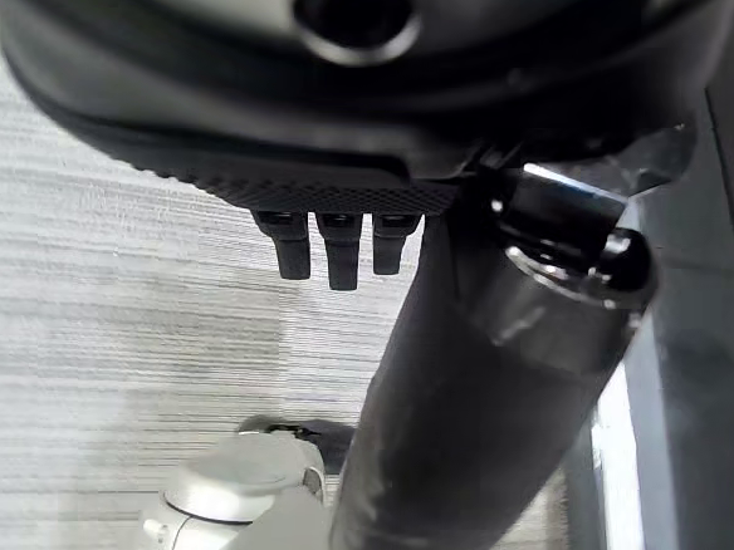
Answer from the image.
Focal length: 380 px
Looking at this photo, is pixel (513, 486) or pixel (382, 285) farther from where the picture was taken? The more distant is pixel (382, 285).
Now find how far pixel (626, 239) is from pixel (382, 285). It comes to 54.6 centimetres.
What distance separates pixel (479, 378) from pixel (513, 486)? Roughly 2.3 centimetres in a straight line.
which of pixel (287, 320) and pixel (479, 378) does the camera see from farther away That's pixel (287, 320).
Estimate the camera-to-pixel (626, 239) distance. Looks like 6.2 centimetres.
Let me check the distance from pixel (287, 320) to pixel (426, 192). Somewhere around 51.5 centimetres.
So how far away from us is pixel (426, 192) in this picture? The camera is 7.0 centimetres from pixel (426, 192).
